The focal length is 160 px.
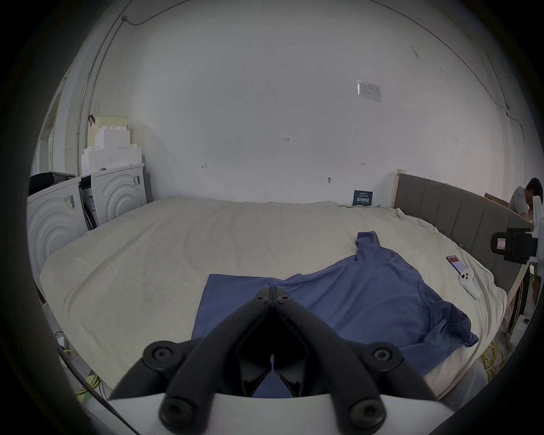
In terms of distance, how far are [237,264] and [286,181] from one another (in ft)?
2.797

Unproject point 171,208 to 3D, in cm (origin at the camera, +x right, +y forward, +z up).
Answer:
(-65.2, 90.8, 6.1)

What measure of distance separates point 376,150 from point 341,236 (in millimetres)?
910

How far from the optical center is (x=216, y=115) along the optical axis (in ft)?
3.370

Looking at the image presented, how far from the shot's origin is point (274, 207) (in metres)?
1.003

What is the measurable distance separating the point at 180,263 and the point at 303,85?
4.343ft

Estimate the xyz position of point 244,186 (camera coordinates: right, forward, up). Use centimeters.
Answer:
(-21.7, 120.7, 24.1)

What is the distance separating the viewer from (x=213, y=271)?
416 millimetres

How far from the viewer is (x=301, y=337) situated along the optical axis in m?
0.060

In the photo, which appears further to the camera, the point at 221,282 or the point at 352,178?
the point at 352,178

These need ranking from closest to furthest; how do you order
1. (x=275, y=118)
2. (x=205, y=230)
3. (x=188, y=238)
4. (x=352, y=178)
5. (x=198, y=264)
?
(x=198, y=264), (x=188, y=238), (x=205, y=230), (x=275, y=118), (x=352, y=178)

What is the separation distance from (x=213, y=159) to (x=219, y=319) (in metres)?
1.156

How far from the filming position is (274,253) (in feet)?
1.691

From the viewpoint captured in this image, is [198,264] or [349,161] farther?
[349,161]

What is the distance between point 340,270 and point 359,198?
3.148 feet

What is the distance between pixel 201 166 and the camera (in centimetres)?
117.2

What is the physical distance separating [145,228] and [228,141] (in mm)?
837

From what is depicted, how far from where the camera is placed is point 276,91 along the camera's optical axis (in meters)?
0.943

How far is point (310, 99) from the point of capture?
949 millimetres

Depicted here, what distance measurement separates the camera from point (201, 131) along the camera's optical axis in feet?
3.522

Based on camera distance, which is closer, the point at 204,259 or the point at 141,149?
the point at 204,259

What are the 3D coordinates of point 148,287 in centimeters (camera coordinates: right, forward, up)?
(-32.9, 31.8, -18.4)

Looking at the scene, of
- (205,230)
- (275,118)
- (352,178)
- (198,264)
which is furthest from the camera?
(352,178)
